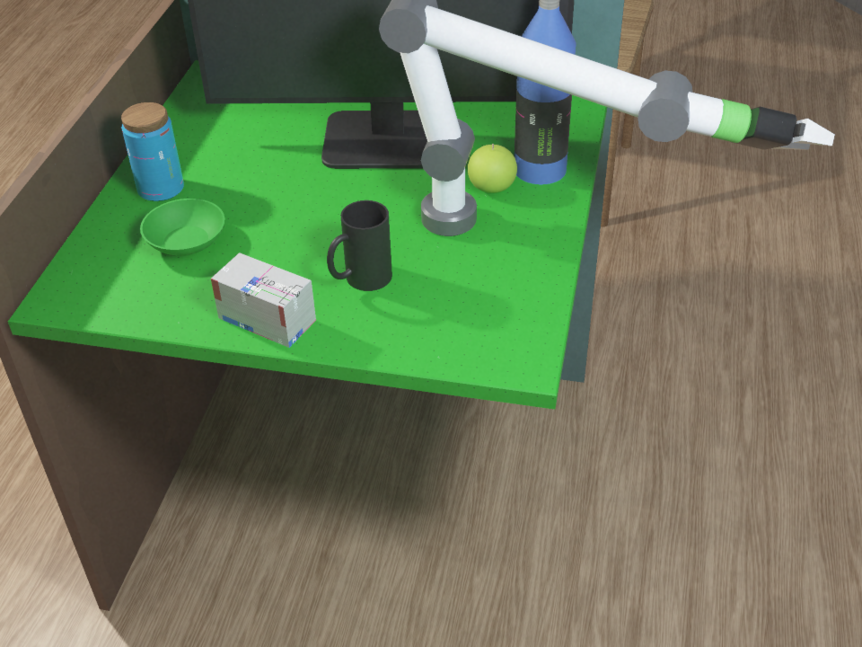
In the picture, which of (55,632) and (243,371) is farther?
(243,371)

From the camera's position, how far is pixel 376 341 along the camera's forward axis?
156.4cm

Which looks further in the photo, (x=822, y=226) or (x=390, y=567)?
(x=822, y=226)

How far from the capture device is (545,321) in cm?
158.7

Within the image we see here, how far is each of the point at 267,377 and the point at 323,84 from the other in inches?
35.09

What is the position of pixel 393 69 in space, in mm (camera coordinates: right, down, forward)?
(-61, -418, 1834)

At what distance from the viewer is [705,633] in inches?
80.51

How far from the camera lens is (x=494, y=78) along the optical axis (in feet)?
6.042

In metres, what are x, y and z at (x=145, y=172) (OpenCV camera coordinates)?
(-0.454, -0.239, 1.772)

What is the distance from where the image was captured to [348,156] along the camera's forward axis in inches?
74.13

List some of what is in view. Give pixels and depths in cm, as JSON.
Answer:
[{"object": "mug", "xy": [364, 246], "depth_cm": 158.6}, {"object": "box", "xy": [264, 299], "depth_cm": 151.8}]

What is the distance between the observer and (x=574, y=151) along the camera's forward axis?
74.76 inches

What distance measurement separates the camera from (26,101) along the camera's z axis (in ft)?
11.351

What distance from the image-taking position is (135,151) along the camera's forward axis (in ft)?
5.736

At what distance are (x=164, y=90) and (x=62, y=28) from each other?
199.3cm

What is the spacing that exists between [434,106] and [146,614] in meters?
1.130

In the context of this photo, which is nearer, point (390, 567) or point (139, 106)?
point (139, 106)

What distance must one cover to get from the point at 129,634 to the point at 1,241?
0.847m
